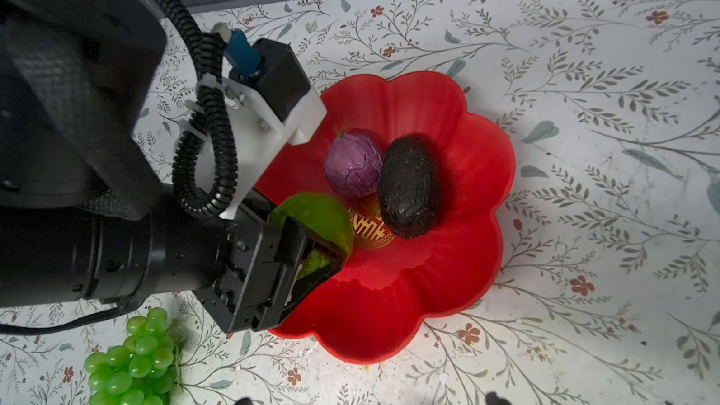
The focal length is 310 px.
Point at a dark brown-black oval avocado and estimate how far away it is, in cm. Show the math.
Location: (408, 189)
Endpoints: (399, 138), (417, 236)
Size in the image = √((417 − 399)² + (236 − 138)²) = 100 px
Actual size ≈ 8.2 cm
Distance = focal length × actual size / size in the image = 310 × 8.2 / 100 = 25.4 cm
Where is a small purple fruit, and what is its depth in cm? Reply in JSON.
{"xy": [354, 159], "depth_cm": 27.4}
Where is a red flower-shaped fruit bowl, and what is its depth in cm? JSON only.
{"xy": [408, 281], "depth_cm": 26.8}
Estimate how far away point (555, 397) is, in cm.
21.5
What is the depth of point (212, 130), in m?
0.138
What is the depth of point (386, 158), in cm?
26.7
